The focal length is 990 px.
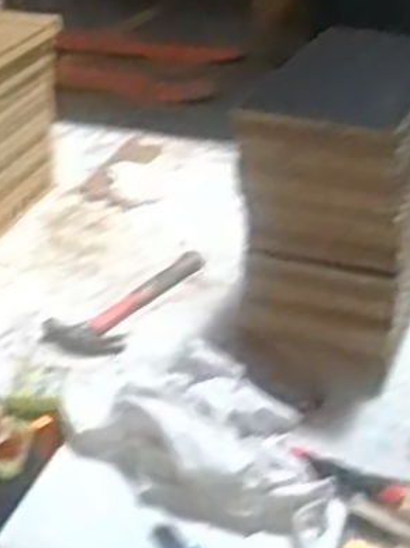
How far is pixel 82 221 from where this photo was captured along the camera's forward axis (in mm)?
1470

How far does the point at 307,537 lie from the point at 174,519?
0.12 meters

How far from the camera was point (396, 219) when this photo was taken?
107.8 centimetres

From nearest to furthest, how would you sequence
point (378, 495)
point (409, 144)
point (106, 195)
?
1. point (378, 495)
2. point (409, 144)
3. point (106, 195)

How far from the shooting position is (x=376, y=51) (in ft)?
3.80

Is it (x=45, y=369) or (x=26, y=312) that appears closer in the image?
(x=45, y=369)

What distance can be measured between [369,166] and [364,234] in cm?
8.2

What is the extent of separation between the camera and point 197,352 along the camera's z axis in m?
1.05

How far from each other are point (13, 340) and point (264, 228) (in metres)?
0.34

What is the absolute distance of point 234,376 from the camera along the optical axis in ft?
3.37

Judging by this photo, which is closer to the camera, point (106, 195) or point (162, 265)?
point (162, 265)

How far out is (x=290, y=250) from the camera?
112.1 centimetres

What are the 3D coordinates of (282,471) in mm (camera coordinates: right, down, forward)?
(74, 188, 939)

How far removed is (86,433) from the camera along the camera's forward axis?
3.249 feet

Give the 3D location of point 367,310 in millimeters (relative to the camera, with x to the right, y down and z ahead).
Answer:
(181, 41, 1101)

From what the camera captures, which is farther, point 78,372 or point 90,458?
point 78,372

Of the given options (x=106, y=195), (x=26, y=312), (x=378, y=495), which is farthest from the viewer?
(x=106, y=195)

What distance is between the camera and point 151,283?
4.365 ft

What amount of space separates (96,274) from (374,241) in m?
0.43

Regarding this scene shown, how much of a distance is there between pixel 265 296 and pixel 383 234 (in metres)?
0.16

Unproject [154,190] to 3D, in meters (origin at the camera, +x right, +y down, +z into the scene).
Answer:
(-0.083, -0.136, 1.610)

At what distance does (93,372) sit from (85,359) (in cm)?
6.4

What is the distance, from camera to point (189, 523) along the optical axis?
2.932 feet
